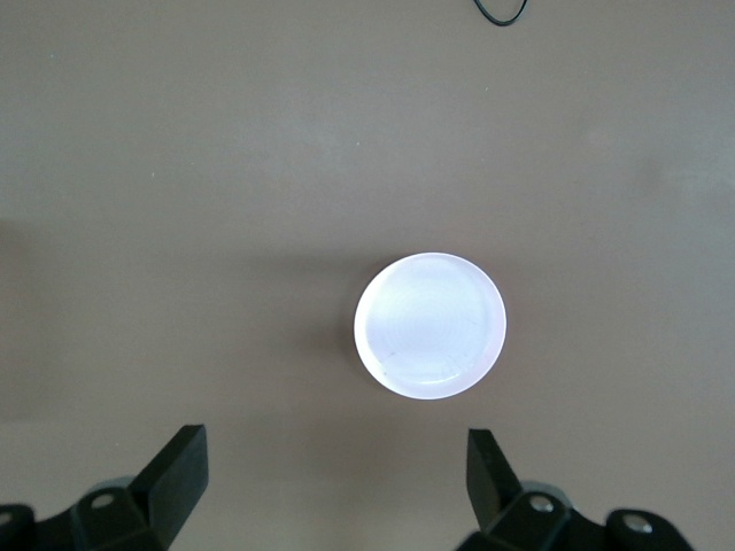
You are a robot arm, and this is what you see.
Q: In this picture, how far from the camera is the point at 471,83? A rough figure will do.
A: The point at 471,83 lies at roughly 51cm from the camera.
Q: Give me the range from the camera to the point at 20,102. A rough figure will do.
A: The range from the camera to the point at 20,102 is 50cm.
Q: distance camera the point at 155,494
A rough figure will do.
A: In this image, the depth of the point at 155,494 is roughly 11cm.
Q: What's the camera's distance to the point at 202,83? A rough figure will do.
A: Along the camera's viewing axis, the point at 202,83 is 50cm out.
